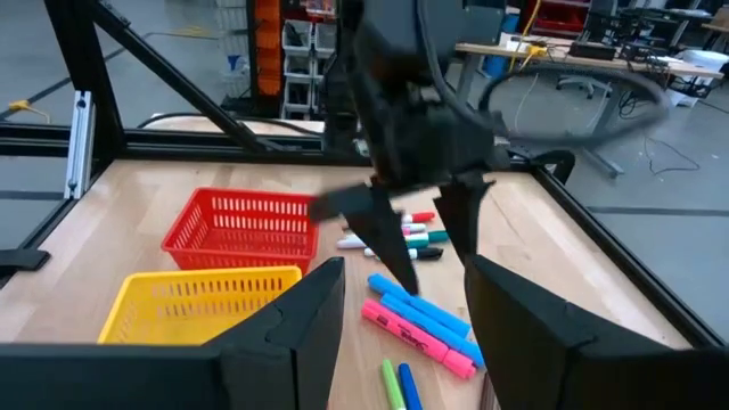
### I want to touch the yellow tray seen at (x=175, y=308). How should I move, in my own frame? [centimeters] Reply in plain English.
19.3 centimetres to the left, 15.7 centimetres down and 19.7 centimetres forward, gripper frame.

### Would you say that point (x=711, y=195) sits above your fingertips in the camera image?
Yes.

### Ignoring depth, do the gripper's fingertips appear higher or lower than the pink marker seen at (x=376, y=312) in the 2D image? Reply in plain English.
The gripper's fingertips are higher in the 2D image.

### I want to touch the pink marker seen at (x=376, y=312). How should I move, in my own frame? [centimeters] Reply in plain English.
0.2 centimetres to the left, 17.6 centimetres down and 21.7 centimetres forward, gripper frame.

